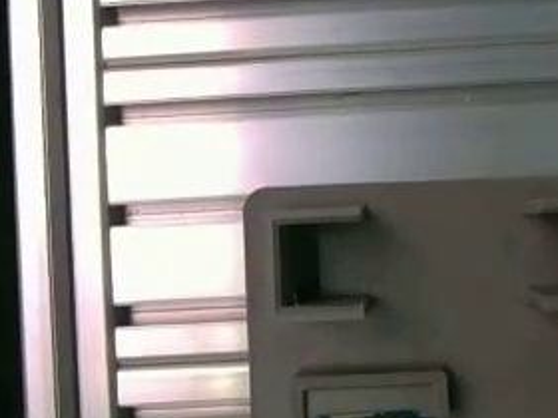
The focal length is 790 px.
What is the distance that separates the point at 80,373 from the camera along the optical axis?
0.33 meters

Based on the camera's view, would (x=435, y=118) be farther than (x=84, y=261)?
No

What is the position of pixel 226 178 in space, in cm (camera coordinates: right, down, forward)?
(-2.0, -1.2, 31.9)

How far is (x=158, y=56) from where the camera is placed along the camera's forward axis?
1.066ft

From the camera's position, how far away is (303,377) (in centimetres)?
29.7

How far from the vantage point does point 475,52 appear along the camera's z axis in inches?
11.99

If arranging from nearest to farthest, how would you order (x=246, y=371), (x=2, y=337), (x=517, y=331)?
(x=517, y=331) → (x=246, y=371) → (x=2, y=337)

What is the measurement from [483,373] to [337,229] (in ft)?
0.26

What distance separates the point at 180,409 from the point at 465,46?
18.3cm

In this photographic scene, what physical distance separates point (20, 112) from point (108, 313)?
0.288ft

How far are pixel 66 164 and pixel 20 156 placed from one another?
0.02 m

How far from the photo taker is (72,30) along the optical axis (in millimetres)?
329

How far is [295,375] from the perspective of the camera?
0.981 feet

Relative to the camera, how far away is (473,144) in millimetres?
303

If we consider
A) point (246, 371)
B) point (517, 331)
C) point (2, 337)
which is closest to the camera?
point (517, 331)

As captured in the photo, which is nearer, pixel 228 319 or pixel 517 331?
pixel 517 331

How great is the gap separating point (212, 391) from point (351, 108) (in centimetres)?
12.5

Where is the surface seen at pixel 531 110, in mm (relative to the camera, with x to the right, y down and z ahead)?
(99, -39, 300)

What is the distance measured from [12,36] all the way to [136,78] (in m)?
0.05

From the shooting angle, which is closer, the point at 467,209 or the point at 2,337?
the point at 467,209

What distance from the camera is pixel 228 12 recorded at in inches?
12.63

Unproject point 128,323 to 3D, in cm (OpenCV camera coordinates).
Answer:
(-5.9, 4.5, 32.7)

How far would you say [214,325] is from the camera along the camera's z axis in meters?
0.32
